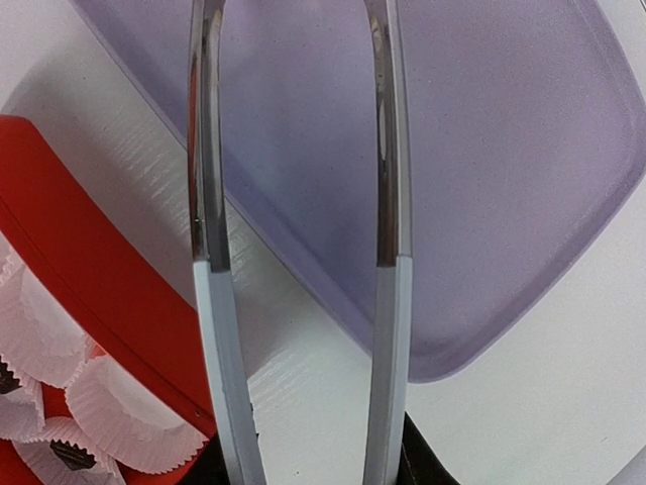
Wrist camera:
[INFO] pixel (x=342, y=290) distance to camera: 15 cm
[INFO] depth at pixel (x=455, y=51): 13 cm
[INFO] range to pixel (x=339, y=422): 17 cm
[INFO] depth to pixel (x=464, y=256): 15 cm
